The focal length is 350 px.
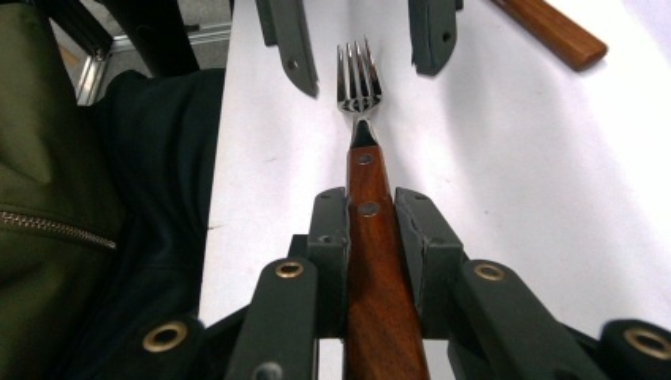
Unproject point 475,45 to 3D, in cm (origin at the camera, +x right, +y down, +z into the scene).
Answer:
(8.0, -8.2, 19.5)

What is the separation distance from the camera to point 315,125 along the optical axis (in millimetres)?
184

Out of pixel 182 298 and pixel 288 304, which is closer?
pixel 288 304

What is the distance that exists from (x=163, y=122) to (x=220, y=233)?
0.517 ft

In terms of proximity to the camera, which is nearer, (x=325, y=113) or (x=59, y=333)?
(x=325, y=113)

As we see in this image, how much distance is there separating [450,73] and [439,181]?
0.067 m

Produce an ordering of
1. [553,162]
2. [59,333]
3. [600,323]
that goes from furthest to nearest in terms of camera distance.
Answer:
1. [59,333]
2. [553,162]
3. [600,323]

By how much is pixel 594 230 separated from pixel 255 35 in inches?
8.33

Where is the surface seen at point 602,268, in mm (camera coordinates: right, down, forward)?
(108, 32, 138)

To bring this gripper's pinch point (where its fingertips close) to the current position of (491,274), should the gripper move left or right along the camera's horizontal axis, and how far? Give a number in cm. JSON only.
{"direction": "right", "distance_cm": 2.3}

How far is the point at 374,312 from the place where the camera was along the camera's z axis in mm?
74

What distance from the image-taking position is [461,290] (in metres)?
0.069

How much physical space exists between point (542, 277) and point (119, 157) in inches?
11.58

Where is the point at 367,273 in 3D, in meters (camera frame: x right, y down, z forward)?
(0.008, 0.020, 0.083)

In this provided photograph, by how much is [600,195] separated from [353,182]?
0.112 meters

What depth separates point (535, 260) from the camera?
14.2cm

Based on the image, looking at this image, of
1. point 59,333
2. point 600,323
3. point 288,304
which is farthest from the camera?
point 59,333

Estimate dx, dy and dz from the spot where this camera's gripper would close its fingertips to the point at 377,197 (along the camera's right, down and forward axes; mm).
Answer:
(5, -4, 4)

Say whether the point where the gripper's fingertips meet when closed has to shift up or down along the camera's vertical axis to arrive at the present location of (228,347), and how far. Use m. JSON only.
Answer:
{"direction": "down", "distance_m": 0.023}

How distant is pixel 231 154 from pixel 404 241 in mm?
123

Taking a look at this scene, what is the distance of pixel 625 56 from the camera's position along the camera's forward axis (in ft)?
0.589

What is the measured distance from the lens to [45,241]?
0.638 feet

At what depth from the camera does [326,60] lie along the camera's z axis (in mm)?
203

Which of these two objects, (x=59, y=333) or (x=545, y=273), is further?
(x=59, y=333)

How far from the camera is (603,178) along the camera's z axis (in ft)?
0.503

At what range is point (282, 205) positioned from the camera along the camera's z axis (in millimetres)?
166

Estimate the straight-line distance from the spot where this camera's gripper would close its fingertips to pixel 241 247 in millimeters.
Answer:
73
